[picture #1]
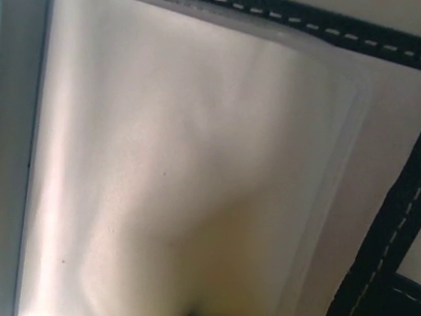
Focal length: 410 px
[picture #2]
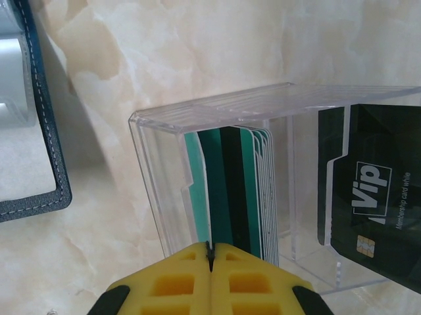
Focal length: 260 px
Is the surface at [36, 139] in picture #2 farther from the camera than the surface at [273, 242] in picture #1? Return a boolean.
True
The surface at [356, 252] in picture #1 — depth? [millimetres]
About 79mm
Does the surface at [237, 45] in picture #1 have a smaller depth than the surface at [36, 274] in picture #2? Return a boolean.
True
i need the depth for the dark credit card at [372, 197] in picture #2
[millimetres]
About 123mm
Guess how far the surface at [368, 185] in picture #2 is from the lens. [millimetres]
About 122mm
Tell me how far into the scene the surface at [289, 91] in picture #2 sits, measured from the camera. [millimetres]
About 142mm
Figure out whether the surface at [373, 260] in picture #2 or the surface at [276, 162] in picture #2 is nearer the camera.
The surface at [373, 260] in picture #2
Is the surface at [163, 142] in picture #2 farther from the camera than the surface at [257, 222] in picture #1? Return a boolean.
True
